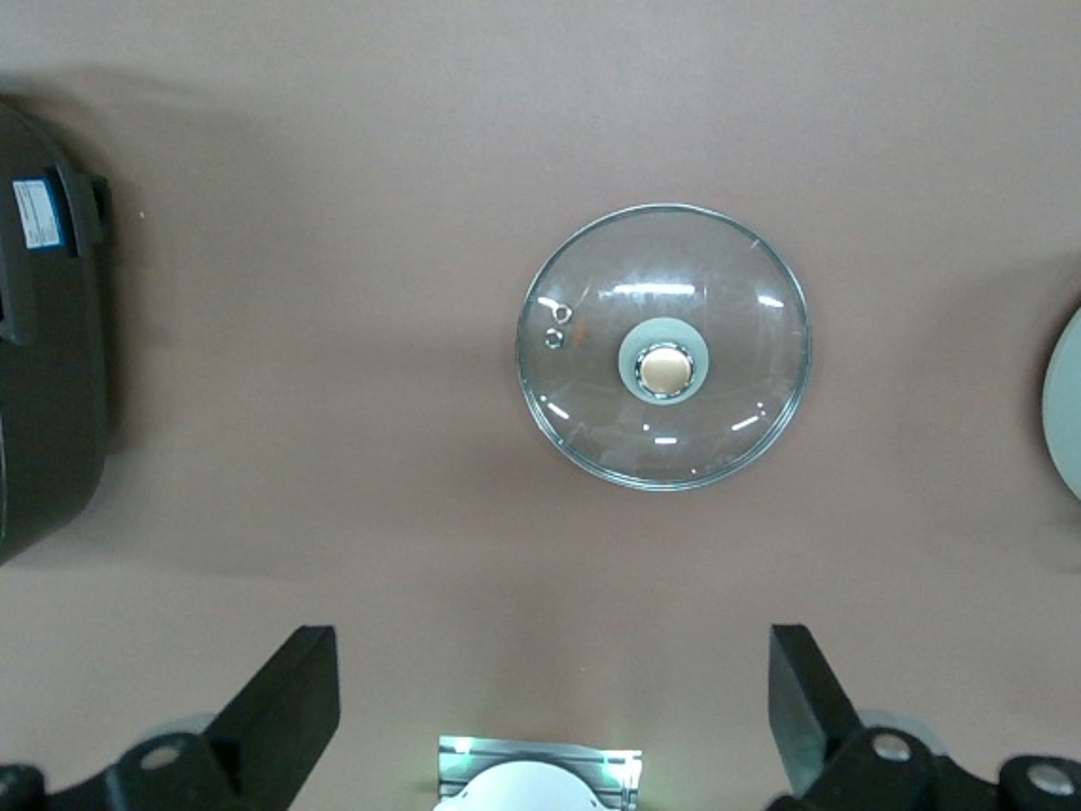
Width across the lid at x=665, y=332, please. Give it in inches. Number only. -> 9.3
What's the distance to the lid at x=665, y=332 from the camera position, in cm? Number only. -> 58.3
